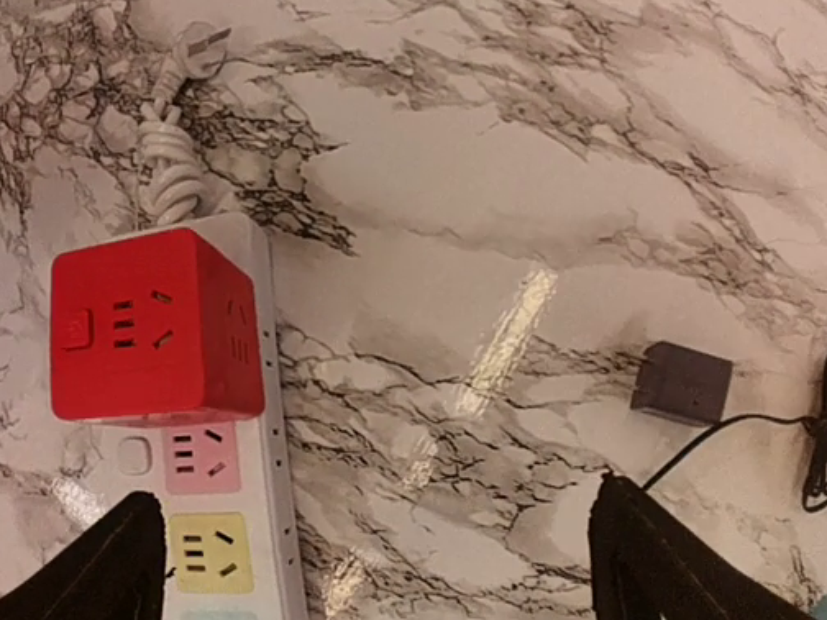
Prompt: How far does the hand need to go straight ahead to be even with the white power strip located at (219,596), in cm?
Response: About 5 cm

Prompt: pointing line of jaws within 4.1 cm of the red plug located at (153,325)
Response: No

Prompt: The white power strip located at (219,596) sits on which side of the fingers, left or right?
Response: Left

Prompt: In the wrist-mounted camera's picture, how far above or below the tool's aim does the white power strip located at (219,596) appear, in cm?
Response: 12 cm down

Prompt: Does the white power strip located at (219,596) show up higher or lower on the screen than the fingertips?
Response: Lower

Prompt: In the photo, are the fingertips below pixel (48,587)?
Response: No

